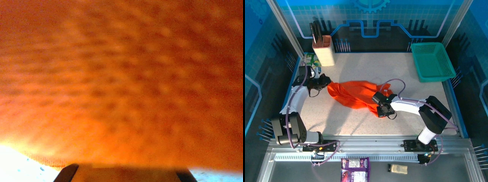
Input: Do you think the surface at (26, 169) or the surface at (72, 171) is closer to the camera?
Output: The surface at (72, 171)
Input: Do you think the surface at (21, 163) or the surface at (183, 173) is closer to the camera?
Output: The surface at (183, 173)
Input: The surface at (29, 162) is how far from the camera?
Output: 0.102 metres
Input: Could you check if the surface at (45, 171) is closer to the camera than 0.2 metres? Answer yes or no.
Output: Yes
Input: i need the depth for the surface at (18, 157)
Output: 0.101 metres
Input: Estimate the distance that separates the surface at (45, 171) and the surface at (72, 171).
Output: 0.063 metres
